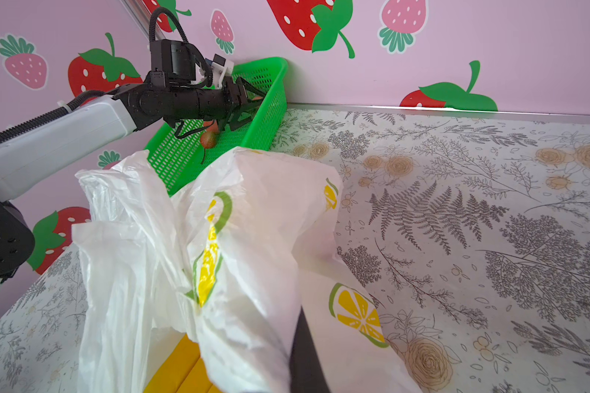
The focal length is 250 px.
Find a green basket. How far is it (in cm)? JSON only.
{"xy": [175, 155], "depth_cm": 56.6}
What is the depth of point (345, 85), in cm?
52.1
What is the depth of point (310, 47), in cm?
50.1
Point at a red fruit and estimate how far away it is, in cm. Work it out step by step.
Position in the image: (101, 72)
Edges: (73, 93), (123, 58)
Span in the image = sqrt((123 - 73)**2 + (93 - 58)**2) = 61 px
Physical span ~ 14.8 cm
Distance from the camera = focal length * physical span / span in the image = 250 * 14.8 / 61 = 60.7 cm
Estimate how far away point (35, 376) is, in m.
0.40
